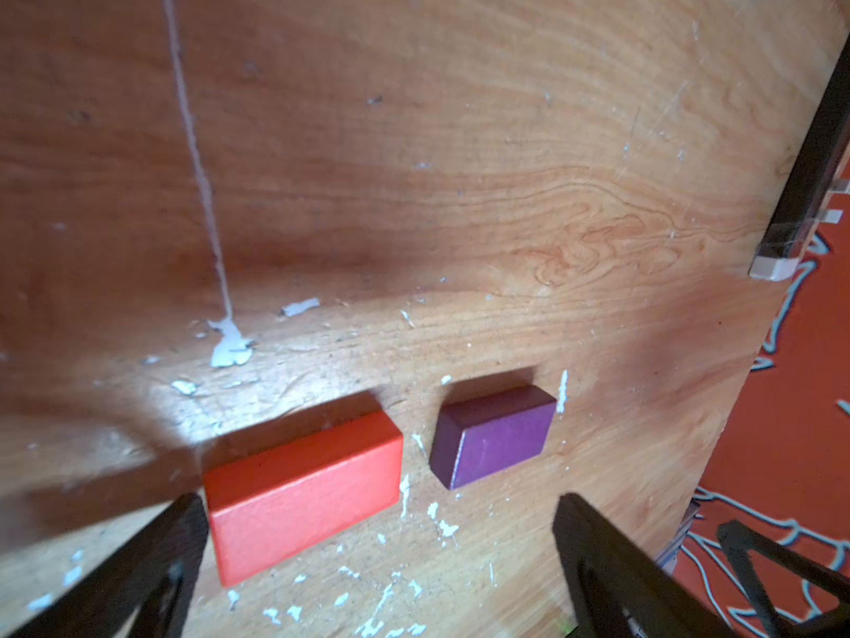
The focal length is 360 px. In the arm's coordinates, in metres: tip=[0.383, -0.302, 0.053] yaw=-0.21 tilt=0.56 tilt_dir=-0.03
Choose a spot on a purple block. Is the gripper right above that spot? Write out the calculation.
Purple block: at (494, 436)
Where the gripper would land: (348, 468)
Offset right in the image ≈ 0.065 m
Offset up in the image ≈ -0.017 m (measured parallel to the ground, though from here the point appears above the landing spot)
Image right, in the arm's axes = (cos(yaw), sin(yaw)) = (cos(-0.21), sin(-0.21)) = (0.978, -0.208)
Image up, in the arm's axes = (-sin(yaw), cos(yaw)) = (0.208, 0.978)
Move = offset right × image right + offset up × image up = 0.065 × (0.978, -0.208) + (-0.017) × (0.208, 0.978) = (0.060, -0.030) m
Target = tip + move = (0.383, -0.302) + (0.060, -0.030) = (0.443, -0.332) m
Distance to move = √(0.060² + (-0.030)²) = 0.067 m
Lined up (within 0.02 m)? 0.067 ≥ 0.02, so no
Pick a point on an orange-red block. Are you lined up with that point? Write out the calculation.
Orange-red block: at (303, 492)
Where the gripper would land: (348, 468)
Offset right in the image ≈ -0.015 m
Offset up in the image ≈ -0.001 m
Image right, in the arm's axes = (cos(yaw), sin(yaw)) = (cos(-0.21), sin(-0.21)) = (0.978, -0.208)
Image up, in the arm's axes = (-sin(yaw), cos(yaw)) = (0.208, 0.978)
Move = offset right × image right + offset up × image up = -0.015 × (0.978, -0.208) + (-0.001) × (0.208, 0.978) = (-0.015, 0.002) m
Target = tip + move = (0.383, -0.302) + (-0.015, 0.002) = (0.368, -0.300) m
Distance to move = √((-0.015)² + 0.002²) = 0.015 m
Lined up (within 0.02 m)? 0.015 < 0.02, so yes
